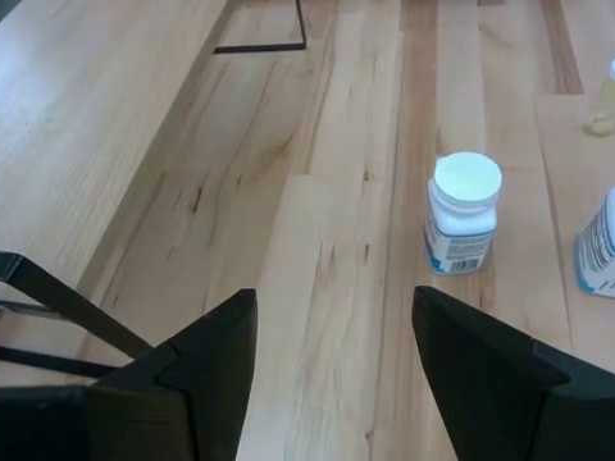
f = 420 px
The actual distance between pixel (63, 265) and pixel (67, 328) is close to 18.3 cm.
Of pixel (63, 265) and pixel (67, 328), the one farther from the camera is pixel (67, 328).
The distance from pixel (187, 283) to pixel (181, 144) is 16.8 cm.
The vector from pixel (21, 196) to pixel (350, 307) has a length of 21.6 cm.
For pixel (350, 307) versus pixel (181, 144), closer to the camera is pixel (350, 307).
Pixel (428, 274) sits 31.0 cm from the camera.
